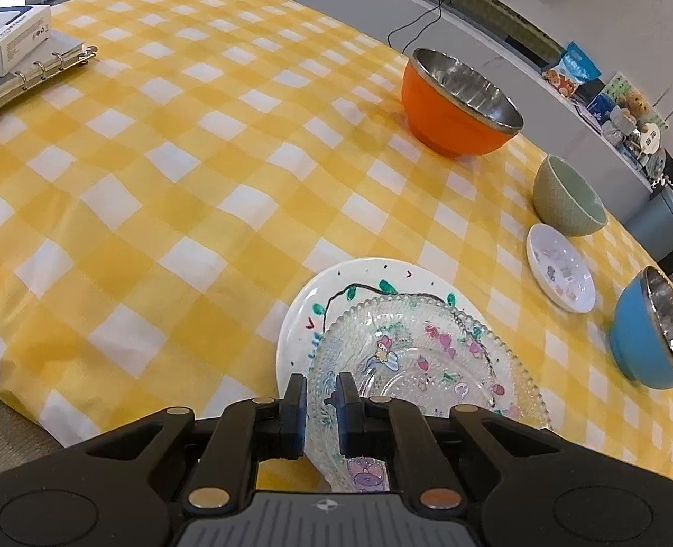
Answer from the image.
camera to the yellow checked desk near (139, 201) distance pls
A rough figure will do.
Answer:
20cm
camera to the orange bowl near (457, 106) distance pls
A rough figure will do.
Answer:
29cm
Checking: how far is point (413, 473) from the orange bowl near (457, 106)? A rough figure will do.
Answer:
30cm
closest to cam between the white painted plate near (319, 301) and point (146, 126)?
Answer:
the white painted plate near (319, 301)
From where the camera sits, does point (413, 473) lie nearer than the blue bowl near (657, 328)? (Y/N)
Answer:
Y
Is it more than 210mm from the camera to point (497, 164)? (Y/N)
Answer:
Y
